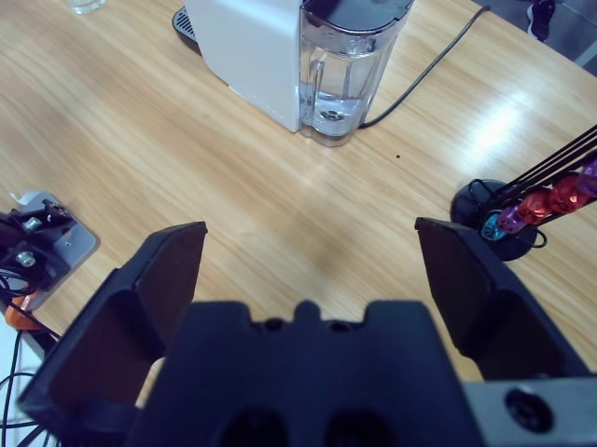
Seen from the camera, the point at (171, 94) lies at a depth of 39.7 centimeters.
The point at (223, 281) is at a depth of 32.8 centimeters.
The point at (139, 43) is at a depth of 42.0 centimeters.
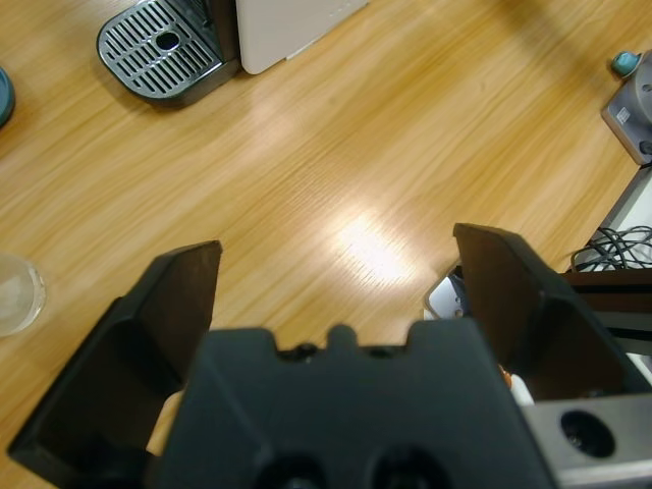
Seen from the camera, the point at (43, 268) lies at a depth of 23.8 centimeters.
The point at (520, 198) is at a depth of 35.3 centimeters.
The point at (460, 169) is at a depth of 33.7 centimeters.
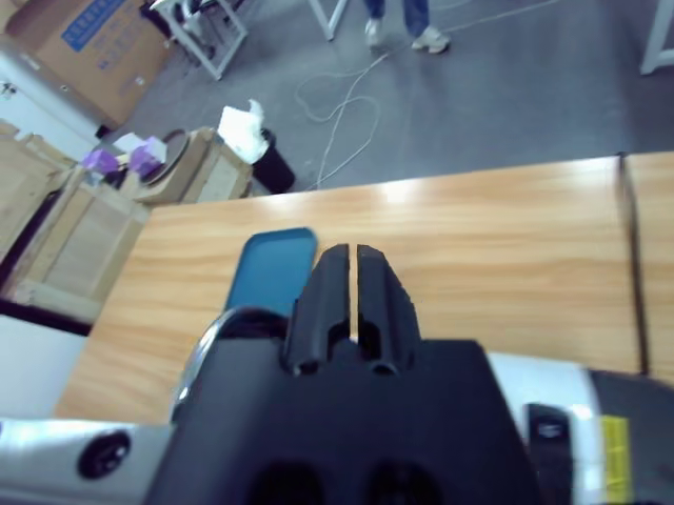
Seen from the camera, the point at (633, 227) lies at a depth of 36.2 centimeters.
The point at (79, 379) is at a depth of 67.0 centimeters.
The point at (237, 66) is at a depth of 295.3 centimeters.
